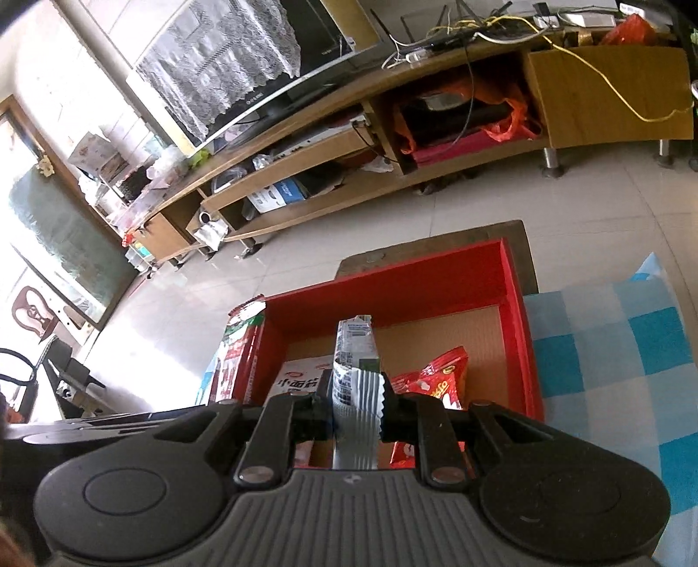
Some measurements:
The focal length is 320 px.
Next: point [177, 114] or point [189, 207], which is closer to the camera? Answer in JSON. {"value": "point [177, 114]"}
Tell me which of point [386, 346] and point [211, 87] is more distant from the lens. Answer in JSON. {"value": "point [211, 87]"}
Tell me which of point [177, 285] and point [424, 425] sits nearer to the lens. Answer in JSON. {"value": "point [424, 425]"}
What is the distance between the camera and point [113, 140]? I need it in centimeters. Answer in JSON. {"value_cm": 132}
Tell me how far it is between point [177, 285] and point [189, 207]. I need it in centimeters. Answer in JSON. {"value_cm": 44}
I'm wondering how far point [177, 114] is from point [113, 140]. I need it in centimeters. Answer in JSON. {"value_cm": 83}
